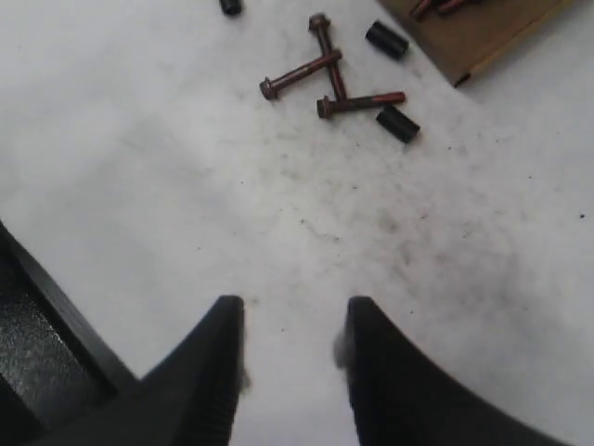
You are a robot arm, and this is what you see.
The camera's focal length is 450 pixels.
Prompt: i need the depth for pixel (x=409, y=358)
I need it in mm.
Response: It's roughly 87 millimetres from the lens.

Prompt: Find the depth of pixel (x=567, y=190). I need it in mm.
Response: Its depth is about 374 millimetres.

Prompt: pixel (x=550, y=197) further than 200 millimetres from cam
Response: yes

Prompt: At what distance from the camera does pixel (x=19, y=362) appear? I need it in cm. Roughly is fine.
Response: Close to 41 centimetres.

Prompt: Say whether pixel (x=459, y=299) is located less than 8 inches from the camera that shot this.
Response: no

